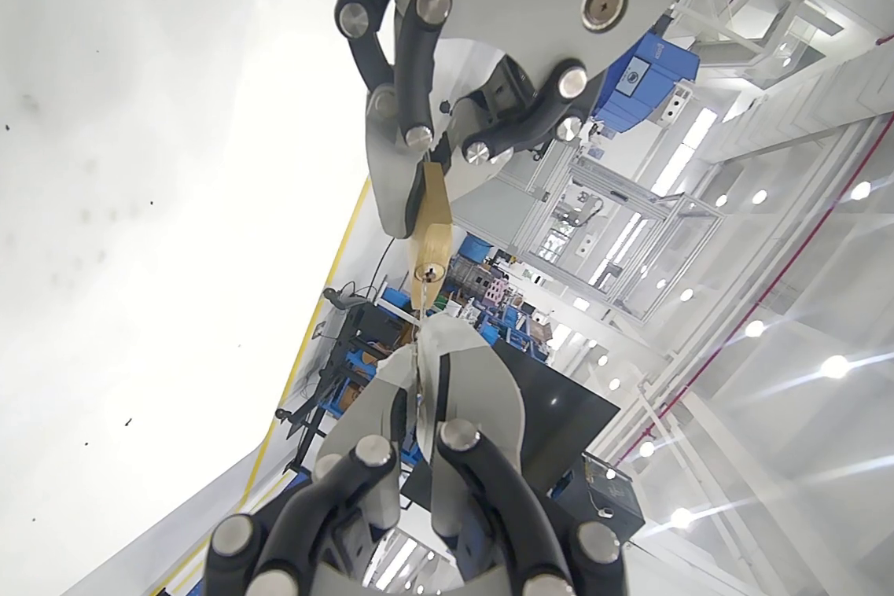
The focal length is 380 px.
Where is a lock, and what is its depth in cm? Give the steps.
Position in the image: (434, 240)
Endpoints: (410, 239), (452, 239)
Apparent size = 452 - 410 = 42 px
Real size ≈ 1.5 cm
Depth = focal length * real size / apparent size = 380 * 1.5 / 42 = 13.6 cm
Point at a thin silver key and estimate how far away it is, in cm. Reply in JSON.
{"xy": [425, 299], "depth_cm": 14.4}
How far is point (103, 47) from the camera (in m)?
0.171
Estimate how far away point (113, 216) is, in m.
0.228
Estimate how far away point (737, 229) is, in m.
4.723
